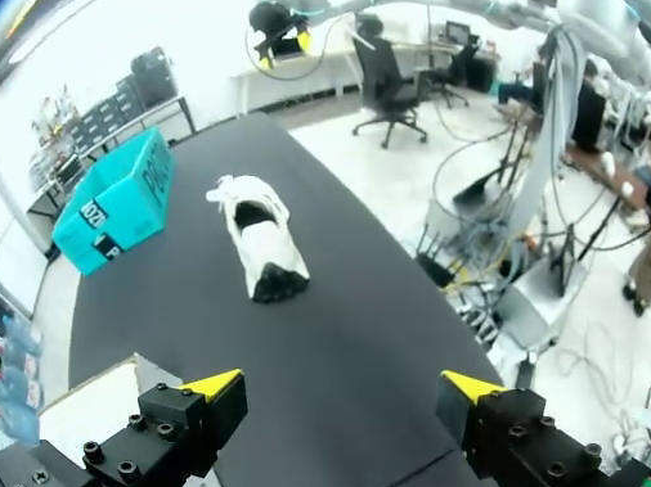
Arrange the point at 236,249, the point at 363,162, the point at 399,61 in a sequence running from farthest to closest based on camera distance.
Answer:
the point at 399,61
the point at 363,162
the point at 236,249

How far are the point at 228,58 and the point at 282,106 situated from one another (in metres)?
1.019

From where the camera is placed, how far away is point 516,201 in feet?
2.739

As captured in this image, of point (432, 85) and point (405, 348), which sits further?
point (432, 85)

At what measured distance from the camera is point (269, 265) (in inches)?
13.26

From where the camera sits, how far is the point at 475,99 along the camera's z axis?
3227 mm

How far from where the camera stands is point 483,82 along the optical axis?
327.7 centimetres

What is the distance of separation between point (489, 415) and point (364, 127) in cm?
277.3

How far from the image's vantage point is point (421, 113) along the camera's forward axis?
2734mm

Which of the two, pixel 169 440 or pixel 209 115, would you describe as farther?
pixel 209 115

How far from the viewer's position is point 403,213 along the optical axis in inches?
63.48

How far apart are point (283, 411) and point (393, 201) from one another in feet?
5.227

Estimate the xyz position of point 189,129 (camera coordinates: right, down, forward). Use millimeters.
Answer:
(-1653, -1421, 2810)

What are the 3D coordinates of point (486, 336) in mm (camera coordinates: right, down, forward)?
(616, 343, 862)

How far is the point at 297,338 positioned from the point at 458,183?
73.28 inches

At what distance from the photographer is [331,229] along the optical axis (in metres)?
0.469

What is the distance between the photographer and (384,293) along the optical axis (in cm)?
36.9

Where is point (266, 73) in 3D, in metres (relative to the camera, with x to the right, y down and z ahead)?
(-0.720, -2.033, 2.734)

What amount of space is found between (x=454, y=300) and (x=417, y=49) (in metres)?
3.309

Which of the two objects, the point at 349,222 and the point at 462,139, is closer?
the point at 349,222

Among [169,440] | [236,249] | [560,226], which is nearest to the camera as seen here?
[169,440]

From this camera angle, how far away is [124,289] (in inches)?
17.49

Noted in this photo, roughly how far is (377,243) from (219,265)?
27.1 cm
